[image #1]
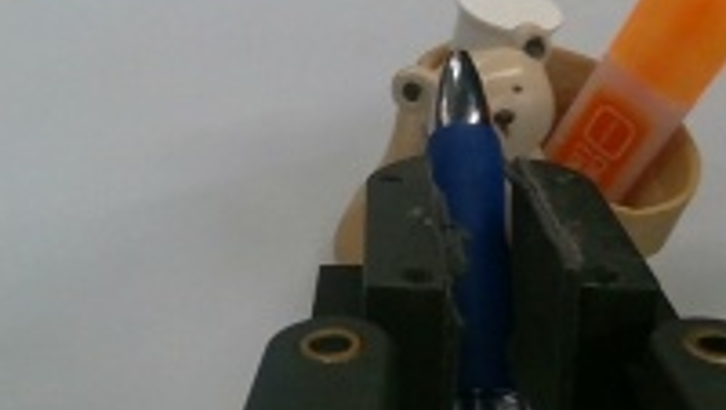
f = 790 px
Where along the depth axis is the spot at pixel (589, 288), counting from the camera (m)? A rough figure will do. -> Around 0.07 m
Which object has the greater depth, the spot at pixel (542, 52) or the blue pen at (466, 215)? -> The spot at pixel (542, 52)
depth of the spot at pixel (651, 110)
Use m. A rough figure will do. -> Around 0.20 m
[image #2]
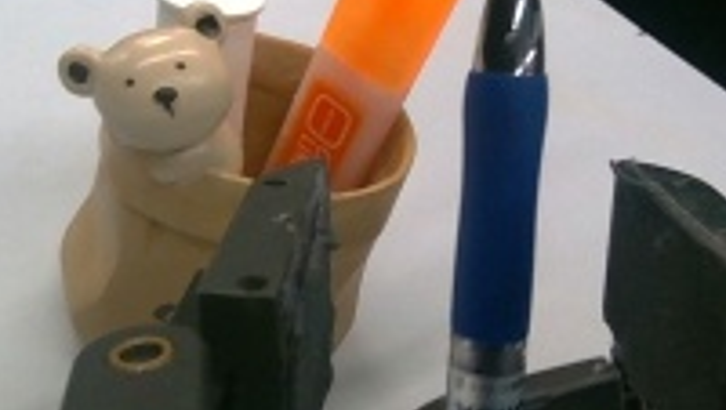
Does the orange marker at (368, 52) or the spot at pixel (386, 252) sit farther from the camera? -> The spot at pixel (386, 252)
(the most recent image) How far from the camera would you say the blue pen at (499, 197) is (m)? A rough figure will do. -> Around 0.10 m
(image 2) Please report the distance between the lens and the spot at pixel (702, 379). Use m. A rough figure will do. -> Around 0.08 m
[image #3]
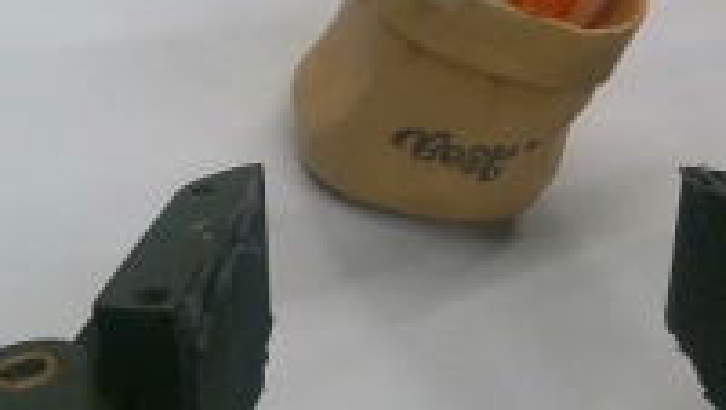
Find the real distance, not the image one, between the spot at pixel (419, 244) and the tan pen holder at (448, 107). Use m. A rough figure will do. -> Around 0.05 m
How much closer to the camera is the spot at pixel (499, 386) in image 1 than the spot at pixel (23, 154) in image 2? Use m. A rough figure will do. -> 0.19 m
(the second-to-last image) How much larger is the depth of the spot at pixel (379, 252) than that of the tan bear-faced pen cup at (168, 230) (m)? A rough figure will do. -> Around 0.10 m
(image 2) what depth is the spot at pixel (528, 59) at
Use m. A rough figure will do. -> Around 0.09 m
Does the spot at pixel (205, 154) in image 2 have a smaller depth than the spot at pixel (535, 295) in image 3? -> Yes
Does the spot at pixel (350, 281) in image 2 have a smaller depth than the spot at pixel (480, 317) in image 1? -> No
